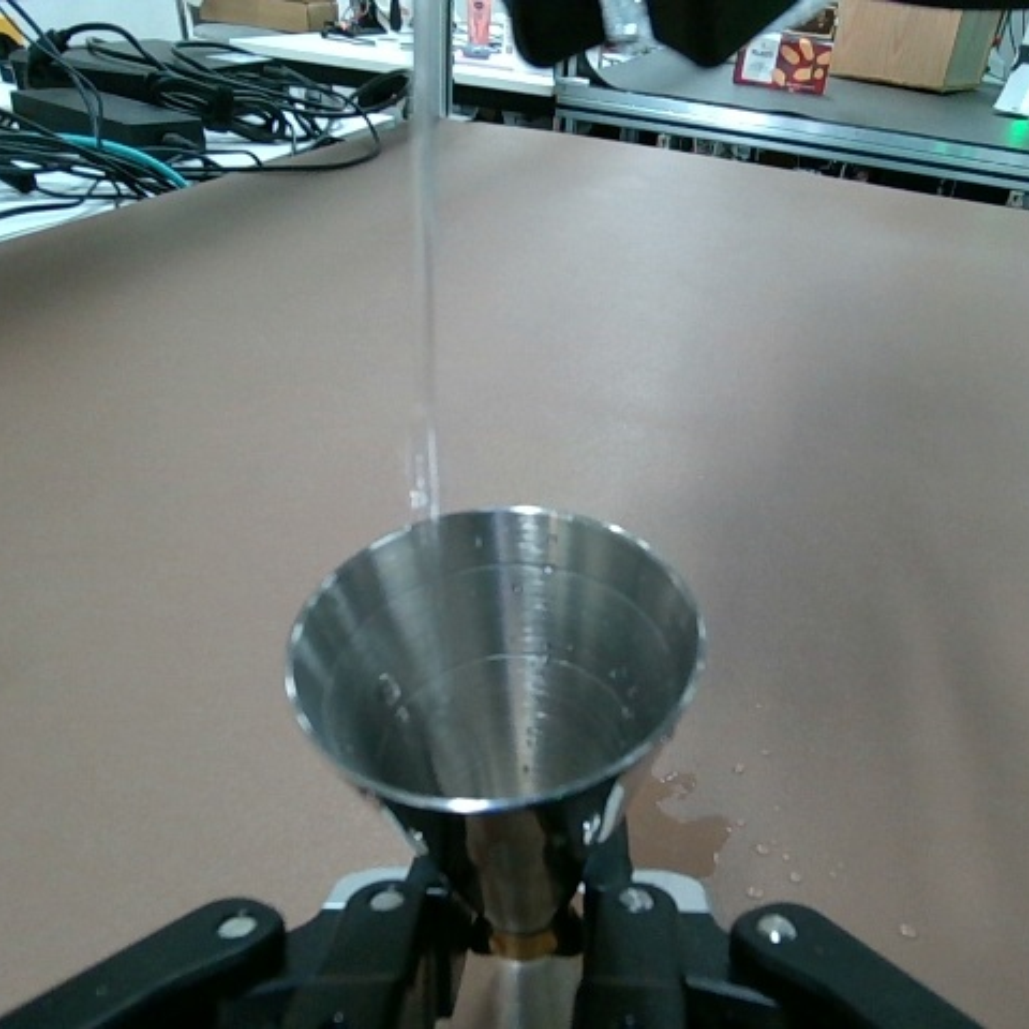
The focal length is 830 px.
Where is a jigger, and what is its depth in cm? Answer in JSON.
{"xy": [494, 665], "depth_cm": 12.7}
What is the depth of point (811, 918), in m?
0.11
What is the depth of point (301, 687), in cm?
9.9
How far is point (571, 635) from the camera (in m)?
0.12
